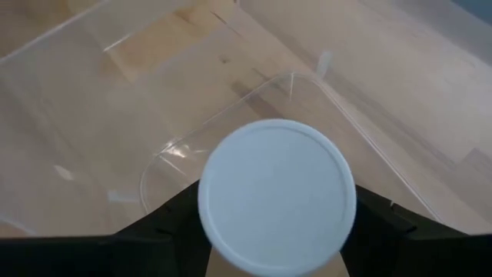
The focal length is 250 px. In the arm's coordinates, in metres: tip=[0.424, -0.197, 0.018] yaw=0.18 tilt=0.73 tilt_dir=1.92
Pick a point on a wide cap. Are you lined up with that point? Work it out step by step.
Wide cap: pixel (230, 230)
Where the gripper would land, going straight down: (275, 182)
Offset right in the image ~ -0.011 m
Offset up in the image ~ -0.020 m
Image right, in the arm's axes = (cos(yaw), sin(yaw)) = (cos(0.18), sin(0.18)) = (0.984, 0.179)
Image up, in the arm's axes = (-sin(yaw), cos(yaw)) = (-0.179, 0.984)
Move = offset right * image right + offset up * image up = -0.011 * (0.984, 0.179) + (-0.020) * (-0.179, 0.984) = (-0.007, -0.022) m
Target = tip + move = (0.424, -0.197) + (-0.007, -0.022) = (0.417, -0.219) m
Length of the move = sqrt((-0.007)**2 + (-0.022)**2) = 0.023 m
Lined up (within 0.02 m)? 0.023 >= 0.02, so no
